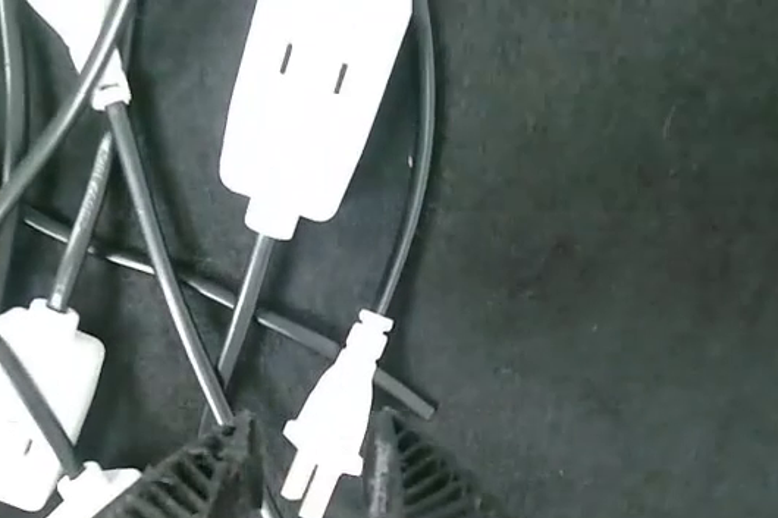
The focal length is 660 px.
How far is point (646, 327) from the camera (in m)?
0.165
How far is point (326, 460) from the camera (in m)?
0.161
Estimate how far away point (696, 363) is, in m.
0.166
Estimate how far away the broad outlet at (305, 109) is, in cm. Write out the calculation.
Real size ~ 2.9 cm
Edge pixels: (234, 90), (370, 127)
Size in pixels = sqrt((370 - 234)**2 + (127 - 90)**2) = 141 px
Distance = focal length * real size / size in pixels = 660 * 2.9 / 141 = 13.6 cm
